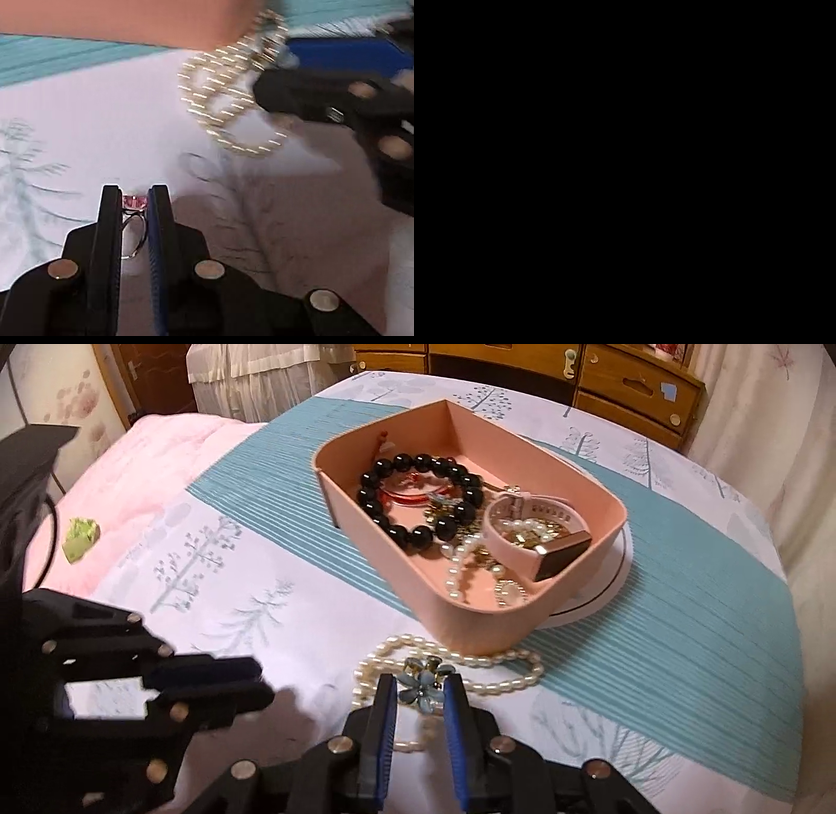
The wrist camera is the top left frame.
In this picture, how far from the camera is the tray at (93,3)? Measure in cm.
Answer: 14.6cm
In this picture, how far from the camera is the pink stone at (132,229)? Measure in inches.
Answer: 5.4in
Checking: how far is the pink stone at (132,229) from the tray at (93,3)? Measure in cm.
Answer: 9.9cm
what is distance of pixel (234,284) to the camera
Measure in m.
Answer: 0.081m
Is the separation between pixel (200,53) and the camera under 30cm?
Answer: yep
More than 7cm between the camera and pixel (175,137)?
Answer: yep
